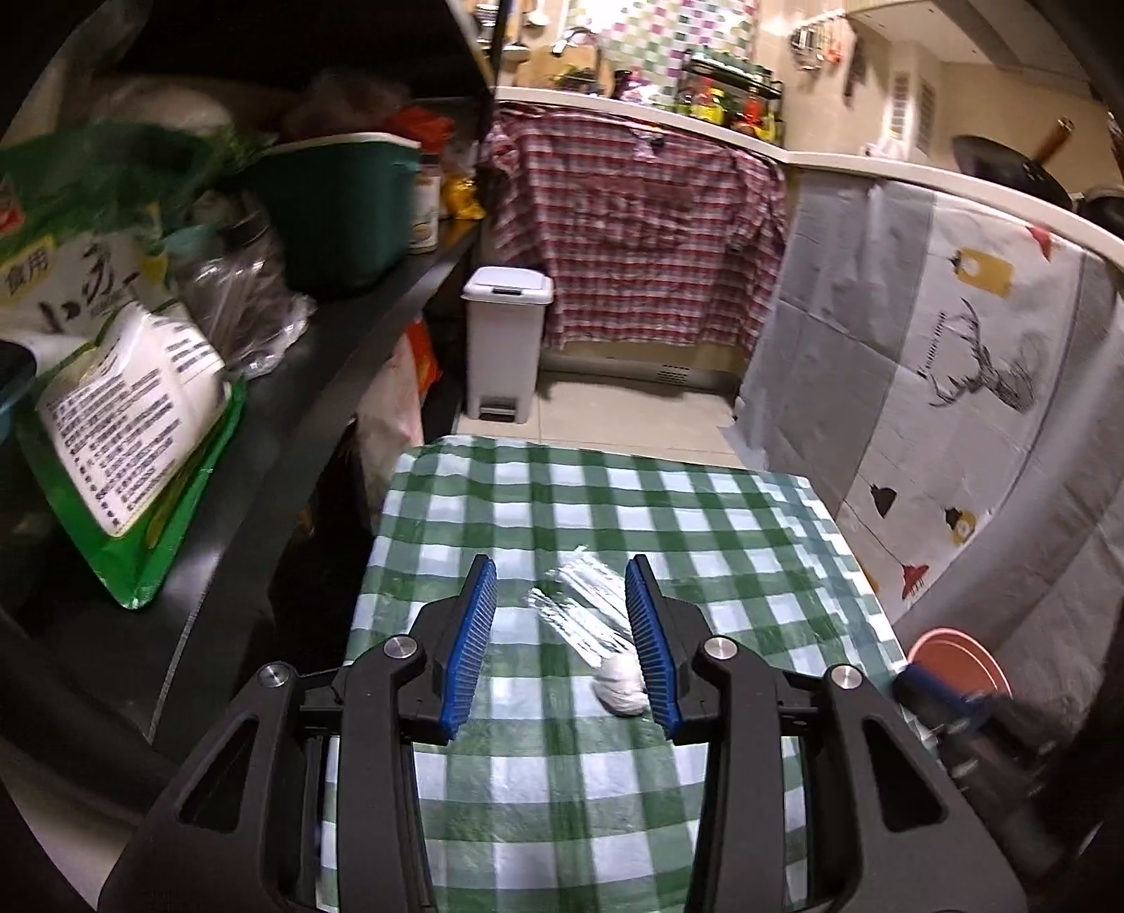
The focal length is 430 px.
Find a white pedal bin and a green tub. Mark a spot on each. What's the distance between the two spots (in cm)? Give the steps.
White pedal bin: at (506, 337), depth: about 93.1 cm
Green tub: at (345, 204), depth: about 30.3 cm
Offset across the image: about 8.1 cm
Depth offset = 93.1 - 30.3 = 62.8 cm
Distance = sqrt(offset across the image^2 + depth offset^2) = sqrt(8.1^2 + 62.8^2) = 63.3 cm
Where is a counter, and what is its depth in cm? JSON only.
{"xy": [702, 130], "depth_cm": 83.8}
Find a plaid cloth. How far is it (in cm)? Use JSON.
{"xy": [632, 232], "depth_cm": 99.6}
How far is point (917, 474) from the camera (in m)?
0.552
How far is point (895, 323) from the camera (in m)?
0.587
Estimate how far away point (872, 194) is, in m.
0.596
